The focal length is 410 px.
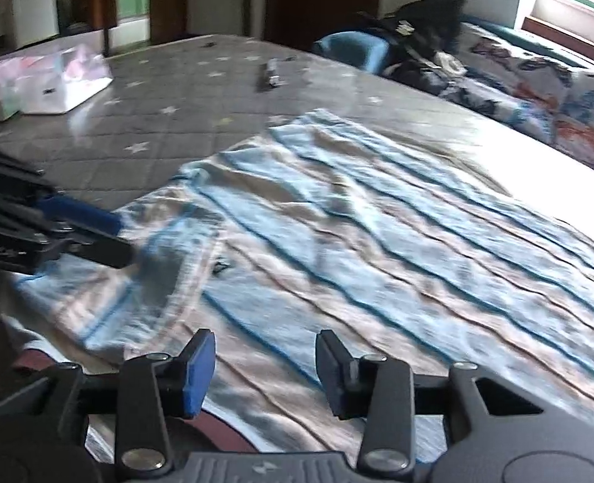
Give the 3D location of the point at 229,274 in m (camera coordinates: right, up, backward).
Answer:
(-0.043, -0.021, -0.262)

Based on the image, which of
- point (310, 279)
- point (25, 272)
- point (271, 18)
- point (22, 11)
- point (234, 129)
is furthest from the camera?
point (22, 11)

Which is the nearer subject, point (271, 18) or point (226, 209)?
point (226, 209)

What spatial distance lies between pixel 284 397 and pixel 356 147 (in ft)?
0.968

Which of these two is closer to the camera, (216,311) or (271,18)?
(216,311)

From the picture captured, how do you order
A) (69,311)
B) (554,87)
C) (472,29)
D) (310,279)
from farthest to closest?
1. (472,29)
2. (554,87)
3. (310,279)
4. (69,311)

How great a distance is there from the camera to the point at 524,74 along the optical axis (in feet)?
5.098

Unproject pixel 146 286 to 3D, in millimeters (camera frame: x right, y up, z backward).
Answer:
(-91, -27, -239)

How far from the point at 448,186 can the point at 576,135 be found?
1548 millimetres

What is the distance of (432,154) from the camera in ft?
1.483

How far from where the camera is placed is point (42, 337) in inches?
7.42

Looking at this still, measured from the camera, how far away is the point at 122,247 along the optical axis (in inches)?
9.01

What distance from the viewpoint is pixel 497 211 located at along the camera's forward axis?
0.365 meters

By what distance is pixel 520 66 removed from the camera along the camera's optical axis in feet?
5.090

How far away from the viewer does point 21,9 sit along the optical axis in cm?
305.7

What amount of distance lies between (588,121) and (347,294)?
1.812 metres

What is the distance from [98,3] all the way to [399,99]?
379.5cm

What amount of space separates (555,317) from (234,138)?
34.5 centimetres

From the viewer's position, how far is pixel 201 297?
9.57 inches

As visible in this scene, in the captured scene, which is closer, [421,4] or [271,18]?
[421,4]

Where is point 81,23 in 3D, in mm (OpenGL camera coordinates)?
(-2320, 2403, -3631)

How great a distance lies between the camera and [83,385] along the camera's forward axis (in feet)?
0.257

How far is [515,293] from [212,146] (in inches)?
12.21
